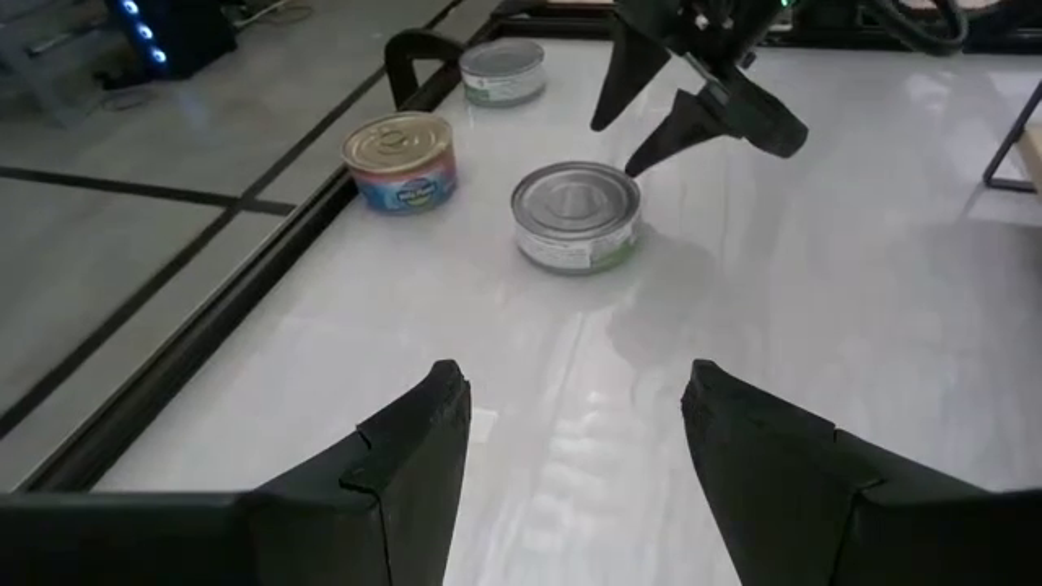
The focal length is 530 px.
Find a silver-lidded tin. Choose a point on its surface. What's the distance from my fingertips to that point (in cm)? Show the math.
Where the fingertips would meet: pixel (574, 390), depth ≈ 11.0 cm
Silver-lidded tin: pixel (573, 214), depth ≈ 35.3 cm
Forward = object depth − fingertip depth = 35.3 − 11.0 = 24.3 cm
Right of the fingertips ≈ 2.2 cm
Down from the fingertips ≈ -7.5 cm
Total distance = √(forward² + right² + down²) = √(24.3² + 2.2² + (-7.5)²) = 25.5 cm
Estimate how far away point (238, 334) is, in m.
0.341
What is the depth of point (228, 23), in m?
3.061
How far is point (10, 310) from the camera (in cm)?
166.7
